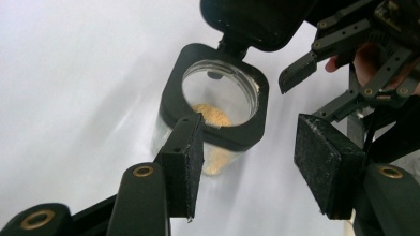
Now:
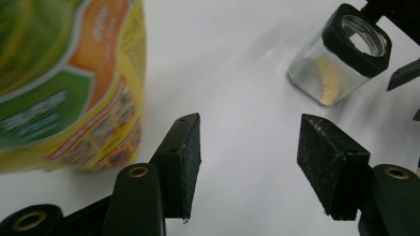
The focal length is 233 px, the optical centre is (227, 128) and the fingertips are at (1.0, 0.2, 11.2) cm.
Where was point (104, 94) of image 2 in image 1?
out of view
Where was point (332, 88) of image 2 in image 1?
[215, 159]
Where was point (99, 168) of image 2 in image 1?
out of view
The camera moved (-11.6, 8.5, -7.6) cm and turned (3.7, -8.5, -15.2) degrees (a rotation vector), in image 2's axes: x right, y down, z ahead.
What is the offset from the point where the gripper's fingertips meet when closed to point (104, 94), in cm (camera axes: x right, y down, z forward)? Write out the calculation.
Match in image 1: out of view, so can't triangulate
Depth by eye ≈ 10.2 cm
Right of the camera = (x - centre x) * depth / focal length = (104 - 227) * 10.2 / 233 = -5.4 cm
Down from the camera = (y - centre y) * depth / focal length = (94 - 128) * 10.2 / 233 = -1.5 cm
From the fingertips = (right, down, depth) - fingertips = (-5.4, -1.5, 10.2) - (1.0, 0.2, 11.2) = (-6.4, -1.7, -1.0) cm
Would closing now pinch that exact spot? no
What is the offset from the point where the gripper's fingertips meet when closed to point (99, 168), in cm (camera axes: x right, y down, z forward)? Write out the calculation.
Match in image 1: out of view, so can't triangulate
Depth by eye ≈ 17.3 cm
Right of the camera = (x - centre x) * depth / focal length = (99 - 227) * 17.3 / 233 = -9.5 cm
Down from the camera = (y - centre y) * depth / focal length = (168 - 128) * 17.3 / 233 = 3.0 cm
From the fingertips = (right, down, depth) - fingertips = (-9.5, 3.0, 17.3) - (1.0, 0.2, 11.2) = (-10.5, 2.8, 6.1) cm
Would closing now pinch that exact spot? no
